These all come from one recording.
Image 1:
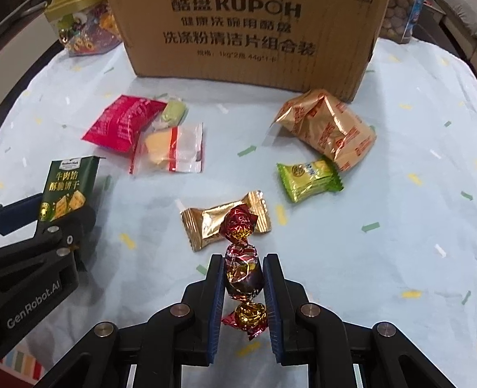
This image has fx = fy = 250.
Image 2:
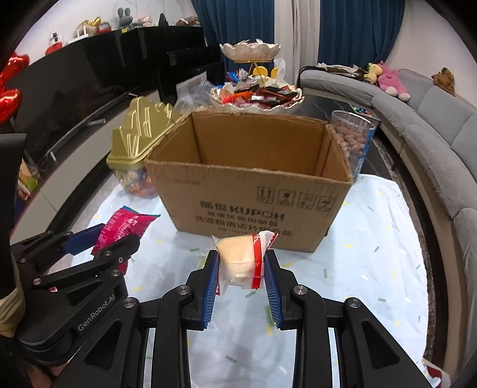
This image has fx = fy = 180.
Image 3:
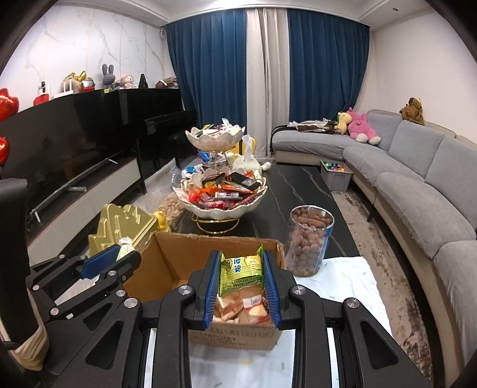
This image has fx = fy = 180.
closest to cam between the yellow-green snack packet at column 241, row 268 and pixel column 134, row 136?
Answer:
the yellow-green snack packet at column 241, row 268
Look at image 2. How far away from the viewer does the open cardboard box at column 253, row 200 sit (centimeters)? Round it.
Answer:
approximately 20cm
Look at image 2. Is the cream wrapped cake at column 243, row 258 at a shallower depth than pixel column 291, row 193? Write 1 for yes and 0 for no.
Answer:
1
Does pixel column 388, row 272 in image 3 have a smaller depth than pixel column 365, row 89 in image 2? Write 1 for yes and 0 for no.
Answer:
1
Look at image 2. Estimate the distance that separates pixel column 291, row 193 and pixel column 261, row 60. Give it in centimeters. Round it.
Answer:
approximately 50cm
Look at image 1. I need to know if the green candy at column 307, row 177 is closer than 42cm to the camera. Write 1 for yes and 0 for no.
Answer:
1
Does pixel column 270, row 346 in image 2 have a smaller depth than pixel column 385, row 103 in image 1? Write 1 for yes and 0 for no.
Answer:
1
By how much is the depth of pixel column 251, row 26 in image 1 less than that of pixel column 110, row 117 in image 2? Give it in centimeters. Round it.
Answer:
83cm
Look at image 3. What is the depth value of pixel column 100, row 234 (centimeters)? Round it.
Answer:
approximately 31cm
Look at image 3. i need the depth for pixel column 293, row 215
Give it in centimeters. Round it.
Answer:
approximately 40cm
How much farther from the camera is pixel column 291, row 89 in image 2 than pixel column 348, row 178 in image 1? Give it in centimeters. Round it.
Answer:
31cm
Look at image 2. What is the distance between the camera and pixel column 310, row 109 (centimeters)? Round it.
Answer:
approximately 68cm
